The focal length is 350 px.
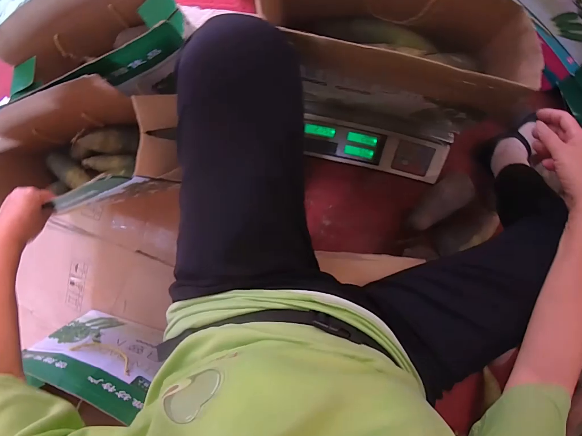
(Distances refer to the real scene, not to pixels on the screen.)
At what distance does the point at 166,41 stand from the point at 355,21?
1.006 ft

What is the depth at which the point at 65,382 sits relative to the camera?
1.346 ft

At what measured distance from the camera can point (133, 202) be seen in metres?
0.736

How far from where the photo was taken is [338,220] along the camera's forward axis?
0.739 m

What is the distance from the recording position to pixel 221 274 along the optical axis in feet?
1.234

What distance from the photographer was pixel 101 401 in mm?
411

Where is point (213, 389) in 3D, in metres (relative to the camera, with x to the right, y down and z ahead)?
(-0.052, 0.123, 0.222)

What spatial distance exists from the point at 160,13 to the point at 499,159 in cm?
64.0

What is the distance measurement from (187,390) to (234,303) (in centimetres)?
14.5

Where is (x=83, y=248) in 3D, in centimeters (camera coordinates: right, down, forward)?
(-50.8, 6.6, 74.7)

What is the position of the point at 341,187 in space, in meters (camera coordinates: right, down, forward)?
(0.106, -0.064, 0.724)

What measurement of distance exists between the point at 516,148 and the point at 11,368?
0.827 m

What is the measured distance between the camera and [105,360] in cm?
51.0

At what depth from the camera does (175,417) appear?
0.197 metres

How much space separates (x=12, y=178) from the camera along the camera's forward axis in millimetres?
544

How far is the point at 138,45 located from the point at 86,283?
24.54 inches

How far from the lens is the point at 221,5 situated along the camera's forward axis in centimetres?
72.2

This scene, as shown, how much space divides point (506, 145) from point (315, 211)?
1.425 ft
